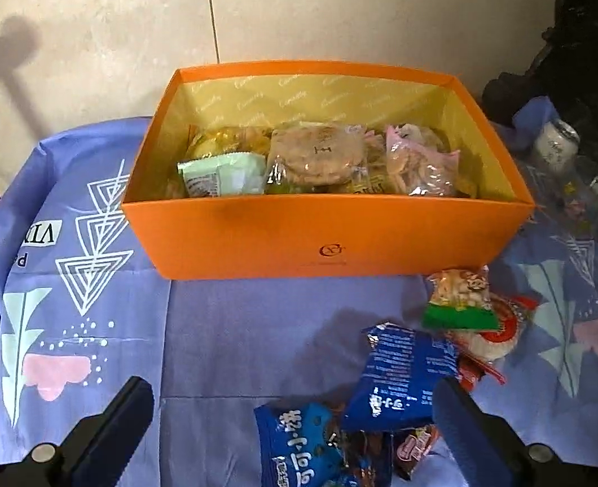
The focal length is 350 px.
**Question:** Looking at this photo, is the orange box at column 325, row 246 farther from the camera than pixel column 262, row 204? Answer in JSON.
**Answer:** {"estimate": true}

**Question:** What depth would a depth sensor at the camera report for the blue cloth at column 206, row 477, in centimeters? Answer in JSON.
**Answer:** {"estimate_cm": 22.2}

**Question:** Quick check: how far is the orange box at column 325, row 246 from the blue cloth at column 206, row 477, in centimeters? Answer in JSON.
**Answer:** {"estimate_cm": 21.4}

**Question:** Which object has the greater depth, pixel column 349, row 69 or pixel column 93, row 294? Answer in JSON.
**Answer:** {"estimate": "pixel column 349, row 69"}

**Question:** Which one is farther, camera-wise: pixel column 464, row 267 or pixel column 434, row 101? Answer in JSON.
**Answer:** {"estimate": "pixel column 434, row 101"}

